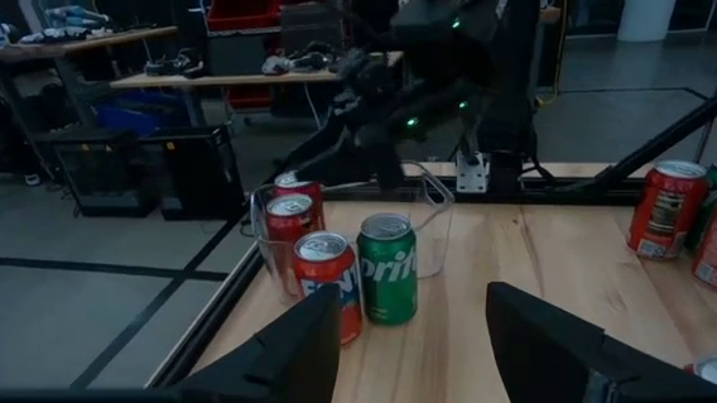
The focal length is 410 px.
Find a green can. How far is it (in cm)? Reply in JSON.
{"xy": [386, 239], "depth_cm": 42.0}
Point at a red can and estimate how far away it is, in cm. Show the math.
Pixel: (675, 187)
Endpoints: (652, 257), (683, 162)
Apparent span = sqrt((683 - 652)^2 + (257 - 162)^2) = 100 px
Real span: about 12.6 cm
Depth = focal length * real span / apparent span = 410 * 12.6 / 100 = 51.7 cm
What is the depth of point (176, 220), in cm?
268.0
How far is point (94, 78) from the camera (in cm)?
326.7
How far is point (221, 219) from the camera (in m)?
2.646
